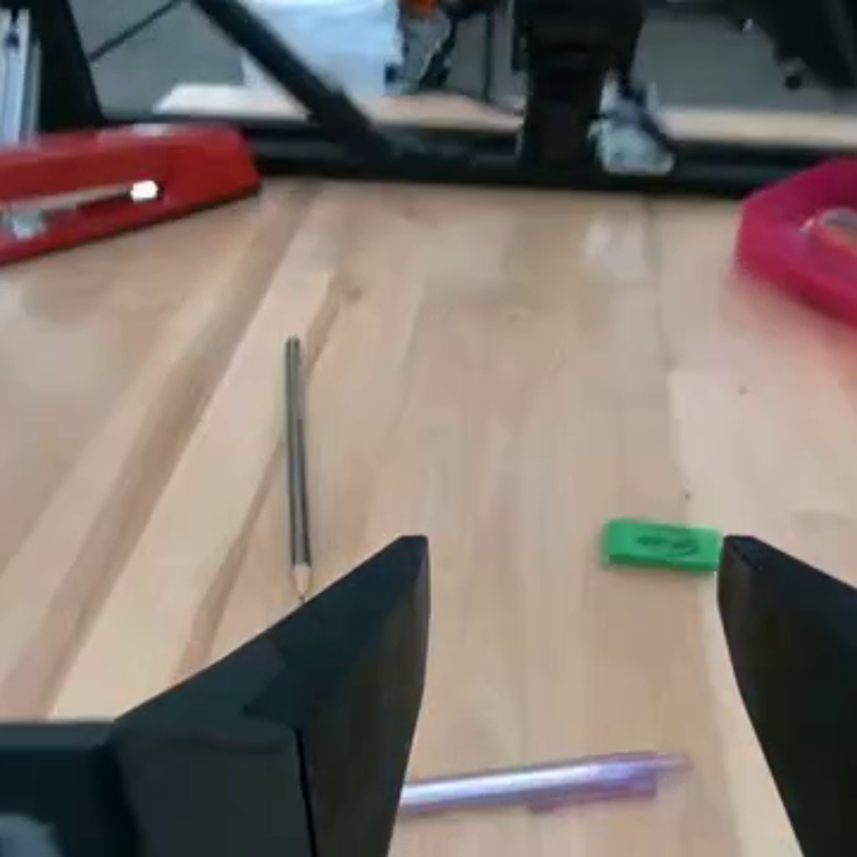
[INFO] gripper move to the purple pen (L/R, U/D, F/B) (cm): right 2.9, down 13.6 and forward 9.9
